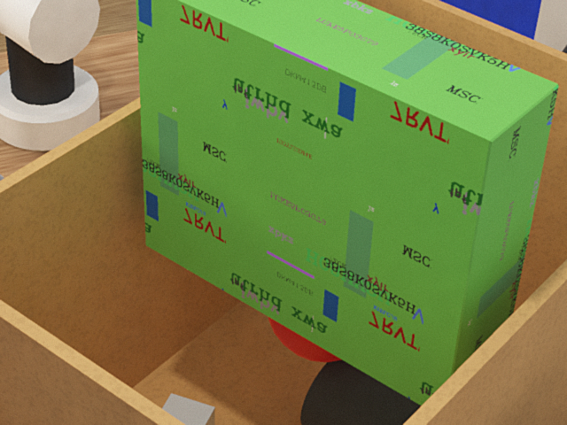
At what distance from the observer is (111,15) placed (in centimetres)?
274.8

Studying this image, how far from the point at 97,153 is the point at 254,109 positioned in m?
0.12

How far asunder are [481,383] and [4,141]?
577 mm

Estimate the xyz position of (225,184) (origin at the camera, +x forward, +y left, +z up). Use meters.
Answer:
(0.677, 0.031, 0.015)

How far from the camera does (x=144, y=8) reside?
2.135 ft

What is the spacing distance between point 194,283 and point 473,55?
31.8 cm

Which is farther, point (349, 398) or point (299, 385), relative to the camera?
point (299, 385)

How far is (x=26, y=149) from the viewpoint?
104.5 centimetres

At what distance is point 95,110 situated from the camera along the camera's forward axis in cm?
105.8

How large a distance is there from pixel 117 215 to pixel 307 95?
0.19m

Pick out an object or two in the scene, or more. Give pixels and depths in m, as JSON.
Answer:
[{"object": "box", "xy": [342, 174], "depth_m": 0.616}]

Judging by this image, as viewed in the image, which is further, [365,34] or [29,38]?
[29,38]

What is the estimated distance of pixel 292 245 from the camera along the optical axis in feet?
2.19

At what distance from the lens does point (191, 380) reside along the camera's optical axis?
0.86m

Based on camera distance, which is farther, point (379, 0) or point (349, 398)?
point (379, 0)

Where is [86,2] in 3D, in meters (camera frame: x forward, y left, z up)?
(0.994, 0.152, 0.163)

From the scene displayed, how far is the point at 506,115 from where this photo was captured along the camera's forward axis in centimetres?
56.2

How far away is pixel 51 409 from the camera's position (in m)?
0.60
